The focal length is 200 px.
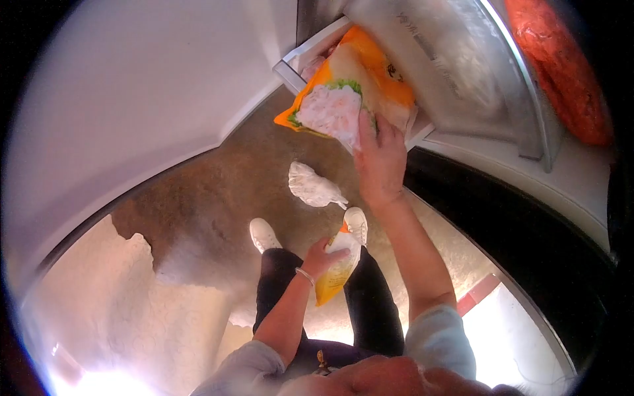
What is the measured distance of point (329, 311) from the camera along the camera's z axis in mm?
1105

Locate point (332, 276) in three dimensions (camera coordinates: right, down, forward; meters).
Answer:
(0.045, 0.165, 0.482)

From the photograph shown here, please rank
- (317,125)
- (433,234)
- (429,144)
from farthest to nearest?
(433,234) → (429,144) → (317,125)

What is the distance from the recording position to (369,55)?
295 mm

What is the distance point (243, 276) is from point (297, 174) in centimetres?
58.9

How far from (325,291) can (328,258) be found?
90mm

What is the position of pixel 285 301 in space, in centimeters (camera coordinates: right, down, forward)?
(-6.2, 20.2, 41.4)

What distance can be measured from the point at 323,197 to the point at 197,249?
658 mm

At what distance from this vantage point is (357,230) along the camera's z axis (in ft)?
2.509

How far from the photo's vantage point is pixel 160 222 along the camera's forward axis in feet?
2.517

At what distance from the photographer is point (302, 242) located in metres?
0.842

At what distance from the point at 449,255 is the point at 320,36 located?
3.547 ft

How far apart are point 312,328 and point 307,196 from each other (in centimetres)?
92.7

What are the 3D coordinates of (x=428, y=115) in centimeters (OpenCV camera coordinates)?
(24.1, -19.9, 34.5)

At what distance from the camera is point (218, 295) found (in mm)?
529

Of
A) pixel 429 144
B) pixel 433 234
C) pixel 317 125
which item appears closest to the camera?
pixel 317 125

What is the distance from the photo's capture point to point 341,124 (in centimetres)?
27.1

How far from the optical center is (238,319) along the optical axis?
3.203 ft

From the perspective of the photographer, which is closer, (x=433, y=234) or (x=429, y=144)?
(x=429, y=144)

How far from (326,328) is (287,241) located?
73.5 centimetres

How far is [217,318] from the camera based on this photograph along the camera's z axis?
0.479 meters

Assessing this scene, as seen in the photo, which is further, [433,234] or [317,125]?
[433,234]
